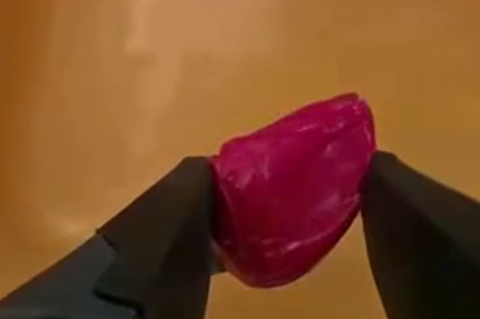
Q: Give me the width of the waxy red berry, please. Measure in centimeters.
A: 2.9
Q: What's farther from the viewpoint: the waxy red berry or the yellow basket?
A: yellow basket
